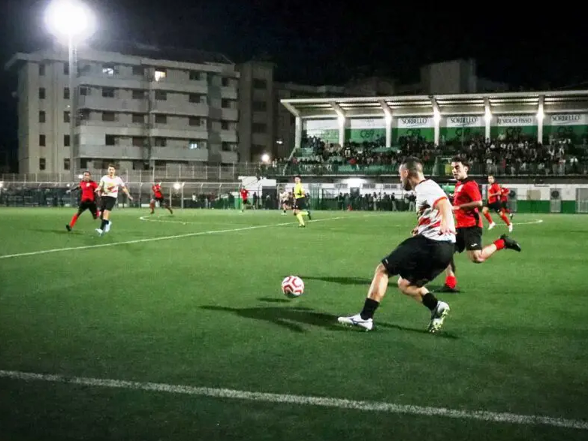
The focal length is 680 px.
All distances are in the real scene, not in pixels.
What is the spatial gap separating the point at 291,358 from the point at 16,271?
7677mm

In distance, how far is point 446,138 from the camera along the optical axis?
60.2 meters

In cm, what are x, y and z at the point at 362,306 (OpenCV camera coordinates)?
(87, 109, 864)

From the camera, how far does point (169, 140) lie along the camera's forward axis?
257 ft

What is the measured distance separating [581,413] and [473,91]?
7380 centimetres

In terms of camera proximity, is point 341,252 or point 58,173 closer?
point 341,252

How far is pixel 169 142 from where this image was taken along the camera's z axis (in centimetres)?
7833

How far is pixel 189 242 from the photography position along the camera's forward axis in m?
18.7

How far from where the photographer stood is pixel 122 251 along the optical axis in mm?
15847

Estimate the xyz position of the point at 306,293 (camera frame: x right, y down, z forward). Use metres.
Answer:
(0.18, 1.04, 9.70)

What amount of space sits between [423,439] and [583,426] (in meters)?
1.04

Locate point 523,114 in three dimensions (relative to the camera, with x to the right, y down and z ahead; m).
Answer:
(19.88, -9.19, 58.27)

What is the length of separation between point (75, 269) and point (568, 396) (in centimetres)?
950

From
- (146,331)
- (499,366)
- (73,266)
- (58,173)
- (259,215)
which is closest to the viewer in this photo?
(499,366)

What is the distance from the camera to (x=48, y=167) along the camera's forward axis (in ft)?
256

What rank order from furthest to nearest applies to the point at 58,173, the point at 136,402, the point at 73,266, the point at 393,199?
the point at 58,173, the point at 393,199, the point at 73,266, the point at 136,402

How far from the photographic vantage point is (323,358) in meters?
5.88

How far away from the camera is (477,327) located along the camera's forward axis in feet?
23.9

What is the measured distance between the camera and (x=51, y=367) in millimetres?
5616

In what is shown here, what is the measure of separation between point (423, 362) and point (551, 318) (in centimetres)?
277

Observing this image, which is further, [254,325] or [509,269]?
[509,269]

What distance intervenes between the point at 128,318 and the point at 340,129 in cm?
5683

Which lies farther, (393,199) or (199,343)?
(393,199)
